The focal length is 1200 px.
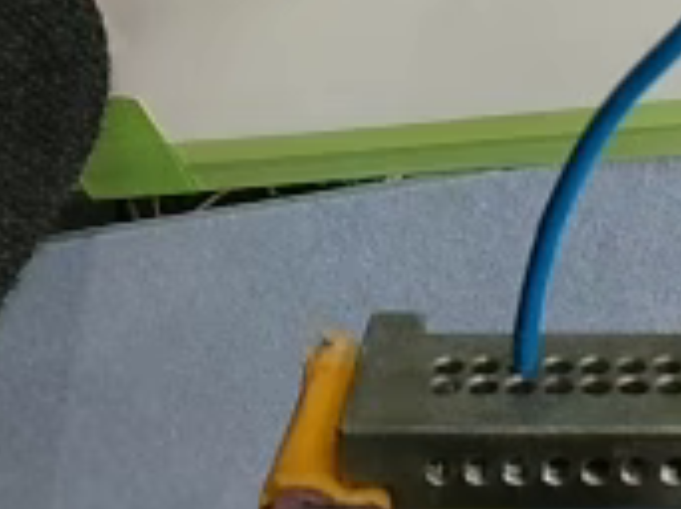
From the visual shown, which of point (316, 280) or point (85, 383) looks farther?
point (85, 383)

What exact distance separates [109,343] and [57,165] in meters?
0.114

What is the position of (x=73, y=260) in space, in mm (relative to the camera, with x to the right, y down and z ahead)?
(-105, 2, 506)

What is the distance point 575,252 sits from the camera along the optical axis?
0.438 m

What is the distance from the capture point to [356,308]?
480 millimetres

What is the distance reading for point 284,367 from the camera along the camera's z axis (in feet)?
1.660

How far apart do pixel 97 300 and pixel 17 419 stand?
8.5 centimetres

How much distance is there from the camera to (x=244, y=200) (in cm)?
48.0

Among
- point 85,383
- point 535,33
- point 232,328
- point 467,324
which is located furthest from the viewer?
point 85,383

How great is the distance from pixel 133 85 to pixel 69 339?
0.127 metres

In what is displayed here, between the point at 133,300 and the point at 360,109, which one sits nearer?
the point at 360,109

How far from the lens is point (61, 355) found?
535 mm

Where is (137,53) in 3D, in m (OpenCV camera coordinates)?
(-0.071, -0.072, 0.443)

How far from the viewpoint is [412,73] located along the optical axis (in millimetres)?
402

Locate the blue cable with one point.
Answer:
(623, 109)

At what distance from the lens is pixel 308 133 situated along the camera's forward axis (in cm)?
44.3

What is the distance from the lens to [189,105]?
0.453m

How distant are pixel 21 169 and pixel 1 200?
1.3 centimetres
